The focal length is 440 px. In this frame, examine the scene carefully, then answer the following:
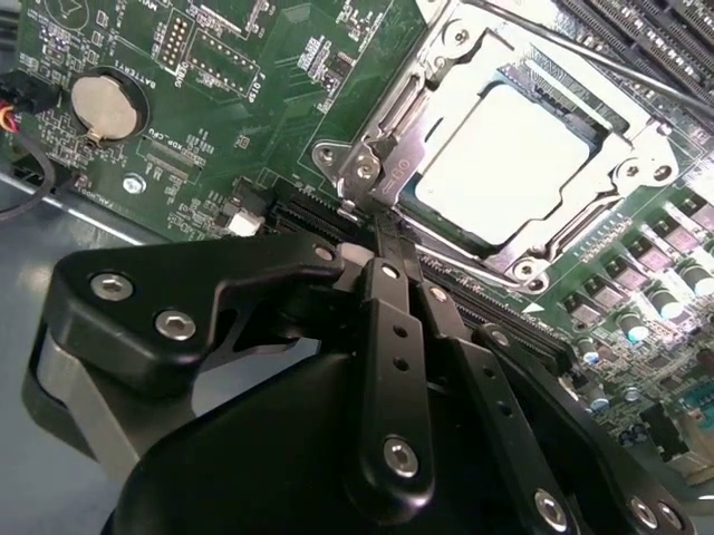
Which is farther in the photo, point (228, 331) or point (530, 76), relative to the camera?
point (530, 76)

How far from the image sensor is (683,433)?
19.7cm

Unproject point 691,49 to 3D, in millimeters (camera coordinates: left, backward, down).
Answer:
(-92, -120, -59)

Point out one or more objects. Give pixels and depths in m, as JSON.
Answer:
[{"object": "motherboard", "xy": [223, 100], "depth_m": 0.138}]

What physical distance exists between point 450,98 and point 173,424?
0.108 m

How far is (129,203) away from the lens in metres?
0.160

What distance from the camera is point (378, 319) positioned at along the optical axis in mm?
92

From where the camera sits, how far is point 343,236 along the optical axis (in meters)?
0.160

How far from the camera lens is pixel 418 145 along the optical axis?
0.135 meters

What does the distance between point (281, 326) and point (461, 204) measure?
73 millimetres

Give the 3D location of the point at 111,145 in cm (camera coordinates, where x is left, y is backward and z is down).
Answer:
(7.8, -14.1, -3.9)

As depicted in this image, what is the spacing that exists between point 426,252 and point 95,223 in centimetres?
12.0

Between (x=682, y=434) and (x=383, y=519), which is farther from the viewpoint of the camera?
(x=682, y=434)

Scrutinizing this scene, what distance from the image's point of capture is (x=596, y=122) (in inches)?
5.16

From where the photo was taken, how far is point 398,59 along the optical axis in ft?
0.419

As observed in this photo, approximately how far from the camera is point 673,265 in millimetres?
162

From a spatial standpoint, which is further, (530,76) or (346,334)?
(530,76)
